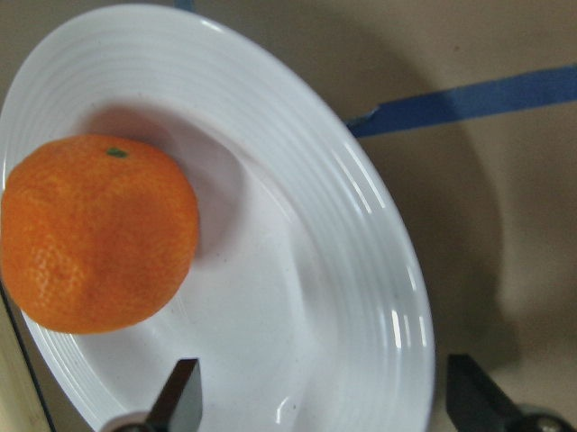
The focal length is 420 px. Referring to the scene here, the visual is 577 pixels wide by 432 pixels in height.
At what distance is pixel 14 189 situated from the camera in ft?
0.44

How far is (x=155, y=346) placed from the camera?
0.21m

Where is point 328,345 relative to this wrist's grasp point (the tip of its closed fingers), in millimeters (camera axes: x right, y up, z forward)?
(2, 11, -8)

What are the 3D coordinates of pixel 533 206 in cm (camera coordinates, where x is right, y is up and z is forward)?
(7.1, 0.3, 12.3)

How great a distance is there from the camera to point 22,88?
0.566ft

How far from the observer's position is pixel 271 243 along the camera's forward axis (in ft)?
0.54

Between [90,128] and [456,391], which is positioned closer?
[456,391]

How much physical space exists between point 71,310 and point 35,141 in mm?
89

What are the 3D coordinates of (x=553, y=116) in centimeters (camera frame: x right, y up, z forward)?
(7.2, 2.7, 11.4)

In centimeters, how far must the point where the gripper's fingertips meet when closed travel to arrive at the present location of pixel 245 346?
4.2

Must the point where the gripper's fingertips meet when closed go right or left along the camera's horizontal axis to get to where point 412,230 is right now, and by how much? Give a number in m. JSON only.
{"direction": "right", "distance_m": 0.030}

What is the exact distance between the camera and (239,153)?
14.6 centimetres

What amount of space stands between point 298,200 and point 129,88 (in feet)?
0.25

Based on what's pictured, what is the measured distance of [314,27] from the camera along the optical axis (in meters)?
0.14

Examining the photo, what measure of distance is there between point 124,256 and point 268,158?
0.06 metres

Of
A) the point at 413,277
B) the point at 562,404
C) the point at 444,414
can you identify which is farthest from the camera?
the point at 444,414

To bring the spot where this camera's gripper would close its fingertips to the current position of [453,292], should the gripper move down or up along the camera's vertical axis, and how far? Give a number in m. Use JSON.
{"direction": "up", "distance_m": 0.032}

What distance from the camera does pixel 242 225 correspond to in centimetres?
16.9

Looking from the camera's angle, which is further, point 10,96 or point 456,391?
point 10,96

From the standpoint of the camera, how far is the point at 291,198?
0.13 m

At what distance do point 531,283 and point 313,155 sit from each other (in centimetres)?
7.9

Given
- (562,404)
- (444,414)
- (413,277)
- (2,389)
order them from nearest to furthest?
(413,277), (562,404), (444,414), (2,389)

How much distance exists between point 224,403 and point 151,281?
0.09 m

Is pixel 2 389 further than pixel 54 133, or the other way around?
pixel 2 389

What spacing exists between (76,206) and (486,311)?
13.6cm

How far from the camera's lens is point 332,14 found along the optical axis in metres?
0.14

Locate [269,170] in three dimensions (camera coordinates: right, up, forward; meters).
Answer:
(-0.007, 0.014, 0.132)
